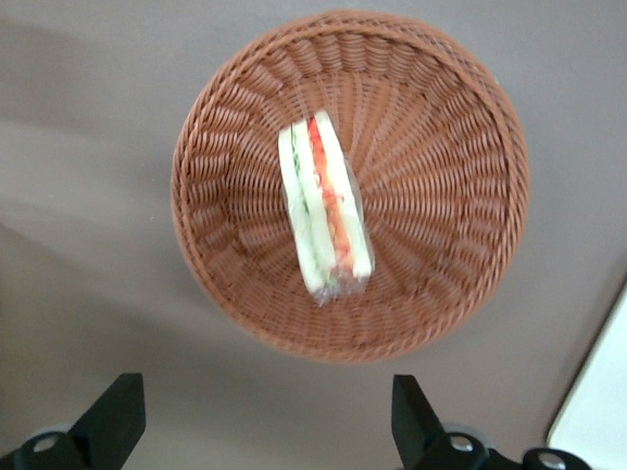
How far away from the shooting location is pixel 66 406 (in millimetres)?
481

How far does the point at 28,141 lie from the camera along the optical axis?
396 mm

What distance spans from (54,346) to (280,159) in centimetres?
34.4

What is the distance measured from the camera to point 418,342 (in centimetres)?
37.6

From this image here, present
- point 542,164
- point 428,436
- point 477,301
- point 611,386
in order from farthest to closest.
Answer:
point 611,386, point 542,164, point 477,301, point 428,436

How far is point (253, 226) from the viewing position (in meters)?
0.401

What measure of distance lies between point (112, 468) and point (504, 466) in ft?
0.357

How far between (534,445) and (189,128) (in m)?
0.492

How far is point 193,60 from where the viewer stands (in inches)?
14.61

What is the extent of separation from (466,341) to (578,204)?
16.9 cm

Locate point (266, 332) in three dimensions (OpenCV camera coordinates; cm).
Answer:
(-4.3, 9.0, 38.4)

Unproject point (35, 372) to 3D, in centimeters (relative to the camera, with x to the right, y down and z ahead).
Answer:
(-32.0, 15.9, 47.0)

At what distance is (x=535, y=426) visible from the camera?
1.519 ft

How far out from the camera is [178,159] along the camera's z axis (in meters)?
0.344

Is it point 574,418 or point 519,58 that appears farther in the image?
point 574,418

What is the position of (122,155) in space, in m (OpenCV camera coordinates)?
(-0.182, -0.075, 0.397)

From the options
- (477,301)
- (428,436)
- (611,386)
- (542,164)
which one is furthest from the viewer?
(611,386)

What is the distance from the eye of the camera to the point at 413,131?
365 millimetres

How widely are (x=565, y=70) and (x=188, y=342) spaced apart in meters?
0.442

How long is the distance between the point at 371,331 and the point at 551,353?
200mm

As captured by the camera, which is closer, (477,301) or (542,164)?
(477,301)

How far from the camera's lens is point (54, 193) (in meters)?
0.410
